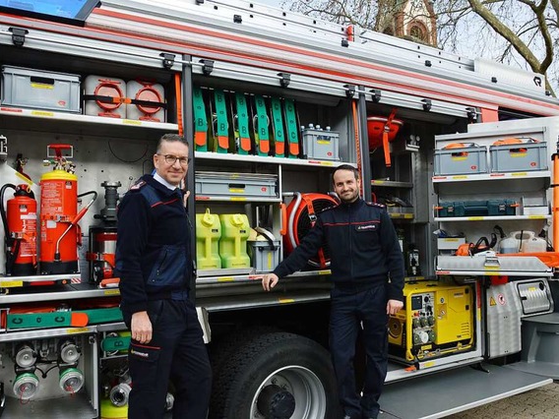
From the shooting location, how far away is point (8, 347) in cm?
279

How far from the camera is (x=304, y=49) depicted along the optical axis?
3.77 m

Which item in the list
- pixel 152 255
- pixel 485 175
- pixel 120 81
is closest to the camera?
pixel 152 255

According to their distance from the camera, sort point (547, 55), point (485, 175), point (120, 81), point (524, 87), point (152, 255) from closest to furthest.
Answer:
point (152, 255) < point (120, 81) < point (485, 175) < point (524, 87) < point (547, 55)

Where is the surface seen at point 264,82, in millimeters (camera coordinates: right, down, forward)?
(-108, -895, 3485)

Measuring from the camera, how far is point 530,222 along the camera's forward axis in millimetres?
4695

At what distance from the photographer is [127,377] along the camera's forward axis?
3031mm

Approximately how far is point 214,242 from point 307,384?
4.08 ft

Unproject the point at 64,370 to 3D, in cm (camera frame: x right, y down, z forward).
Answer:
(-125, 94, 286)

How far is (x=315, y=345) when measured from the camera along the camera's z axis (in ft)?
11.7

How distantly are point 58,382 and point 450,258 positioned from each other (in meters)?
3.14

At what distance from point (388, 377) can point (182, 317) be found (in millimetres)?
1967

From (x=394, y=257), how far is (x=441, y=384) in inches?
58.3

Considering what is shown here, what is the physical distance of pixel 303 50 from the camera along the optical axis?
376cm

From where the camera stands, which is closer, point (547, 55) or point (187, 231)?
point (187, 231)

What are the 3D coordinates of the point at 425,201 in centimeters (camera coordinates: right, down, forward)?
(157, -9, 538)

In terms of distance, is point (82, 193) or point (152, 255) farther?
point (82, 193)

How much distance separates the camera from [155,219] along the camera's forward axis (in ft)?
8.78

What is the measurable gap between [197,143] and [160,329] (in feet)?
4.37

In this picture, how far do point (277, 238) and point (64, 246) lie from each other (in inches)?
59.7

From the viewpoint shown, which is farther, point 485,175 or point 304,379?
point 485,175

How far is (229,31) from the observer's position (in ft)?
11.4

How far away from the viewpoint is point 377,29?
1510cm
